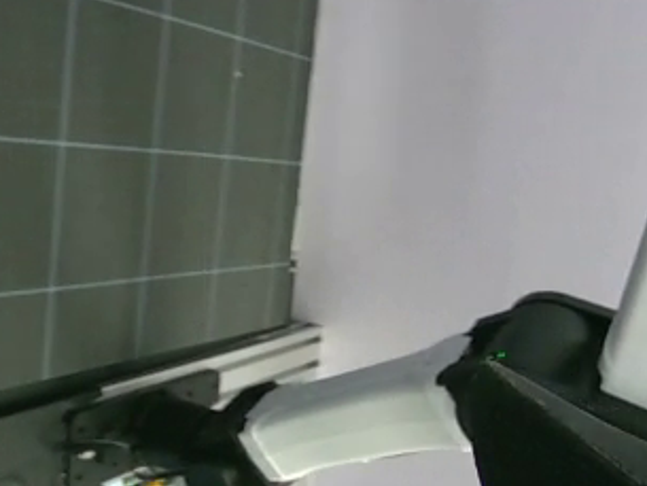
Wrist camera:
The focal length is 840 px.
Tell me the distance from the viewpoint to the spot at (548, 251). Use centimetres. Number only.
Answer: 85.5
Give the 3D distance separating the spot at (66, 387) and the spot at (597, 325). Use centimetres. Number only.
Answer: 39.3
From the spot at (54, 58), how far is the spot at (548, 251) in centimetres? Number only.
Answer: 51.6
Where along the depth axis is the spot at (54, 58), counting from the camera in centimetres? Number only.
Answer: 58.3
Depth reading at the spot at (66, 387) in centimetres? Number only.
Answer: 63.8
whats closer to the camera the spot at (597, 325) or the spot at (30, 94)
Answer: spot at (597, 325)
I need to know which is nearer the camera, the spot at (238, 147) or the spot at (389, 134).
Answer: spot at (238, 147)
